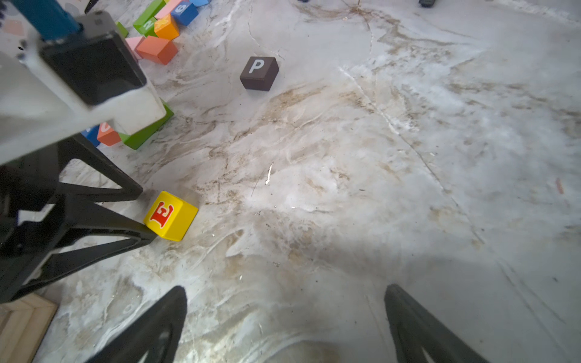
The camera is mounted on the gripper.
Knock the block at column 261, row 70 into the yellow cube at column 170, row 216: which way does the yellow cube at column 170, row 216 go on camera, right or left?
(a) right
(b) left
(b) left
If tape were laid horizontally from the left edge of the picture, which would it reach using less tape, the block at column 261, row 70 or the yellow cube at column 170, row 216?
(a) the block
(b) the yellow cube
(b) the yellow cube
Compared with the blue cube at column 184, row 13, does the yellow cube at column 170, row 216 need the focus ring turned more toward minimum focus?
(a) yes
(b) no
(a) yes
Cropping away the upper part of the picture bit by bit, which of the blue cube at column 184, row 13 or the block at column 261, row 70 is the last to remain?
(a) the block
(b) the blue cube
(a) the block
